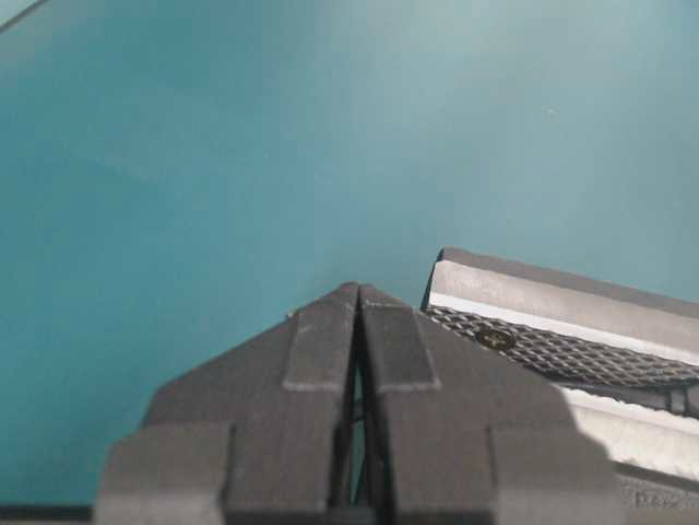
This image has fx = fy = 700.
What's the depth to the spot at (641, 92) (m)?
The spot at (641, 92) is at a depth of 0.354 m.
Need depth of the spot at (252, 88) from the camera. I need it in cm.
From the lens, the spot at (252, 88) is about 32.7 cm away.
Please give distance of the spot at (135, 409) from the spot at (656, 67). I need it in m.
The distance of the spot at (135, 409) from the spot at (656, 67) is about 0.314 m.
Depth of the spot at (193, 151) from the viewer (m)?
The spot at (193, 151) is at a depth of 0.299 m.
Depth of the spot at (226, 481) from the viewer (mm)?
The spot at (226, 481) lies at roughly 86 mm from the camera.
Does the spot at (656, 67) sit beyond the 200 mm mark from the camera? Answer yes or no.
yes
